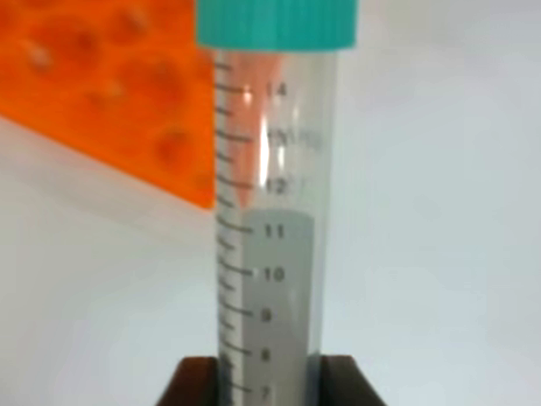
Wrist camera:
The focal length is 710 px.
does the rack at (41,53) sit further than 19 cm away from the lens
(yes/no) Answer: yes
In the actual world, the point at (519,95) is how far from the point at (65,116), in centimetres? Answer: approx. 19.2 cm
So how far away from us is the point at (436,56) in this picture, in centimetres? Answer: approx. 31.9 cm
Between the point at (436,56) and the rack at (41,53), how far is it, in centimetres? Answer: approx. 16.8 cm
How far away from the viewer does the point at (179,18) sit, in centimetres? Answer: approx. 28.2 cm
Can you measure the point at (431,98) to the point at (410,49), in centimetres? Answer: approx. 2.4 cm
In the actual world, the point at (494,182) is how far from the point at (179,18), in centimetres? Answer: approx. 14.8 cm
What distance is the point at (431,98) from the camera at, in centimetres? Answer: approx. 31.6 cm
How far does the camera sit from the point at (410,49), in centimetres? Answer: approx. 32.0 cm
